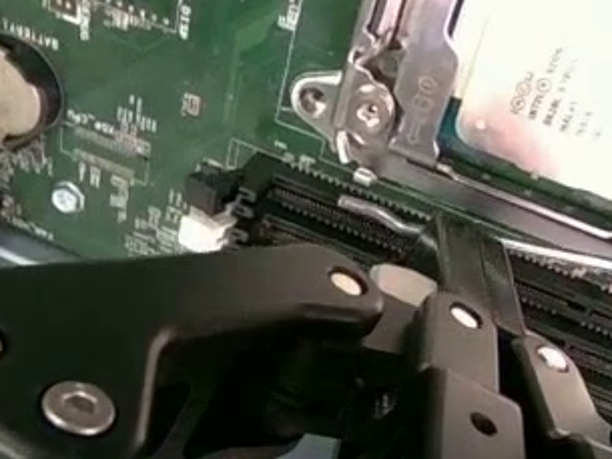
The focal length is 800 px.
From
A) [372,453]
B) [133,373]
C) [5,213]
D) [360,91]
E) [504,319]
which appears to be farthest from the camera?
[5,213]

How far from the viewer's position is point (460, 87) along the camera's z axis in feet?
0.471

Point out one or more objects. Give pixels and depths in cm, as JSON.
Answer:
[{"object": "square metal-framed socket", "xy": [362, 99], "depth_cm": 15.4}]

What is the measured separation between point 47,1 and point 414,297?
0.102 meters

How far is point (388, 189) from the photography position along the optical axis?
16.6 cm

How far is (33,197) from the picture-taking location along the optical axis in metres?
0.204

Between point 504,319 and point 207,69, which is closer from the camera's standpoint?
point 504,319

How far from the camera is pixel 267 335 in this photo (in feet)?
0.337

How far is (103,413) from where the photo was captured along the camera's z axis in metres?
0.076

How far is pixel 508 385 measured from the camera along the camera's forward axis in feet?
0.394

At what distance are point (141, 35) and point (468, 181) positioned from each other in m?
0.073

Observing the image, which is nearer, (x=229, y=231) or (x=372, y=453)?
(x=372, y=453)

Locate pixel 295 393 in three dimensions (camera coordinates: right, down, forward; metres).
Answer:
(-0.001, 0.023, 0.111)

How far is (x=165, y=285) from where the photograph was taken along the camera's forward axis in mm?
98

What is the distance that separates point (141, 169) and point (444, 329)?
9.8cm

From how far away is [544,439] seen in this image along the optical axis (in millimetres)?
104

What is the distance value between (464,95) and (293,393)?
0.213 feet

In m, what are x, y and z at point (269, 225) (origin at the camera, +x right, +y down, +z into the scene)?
(-0.007, -0.001, 0.174)
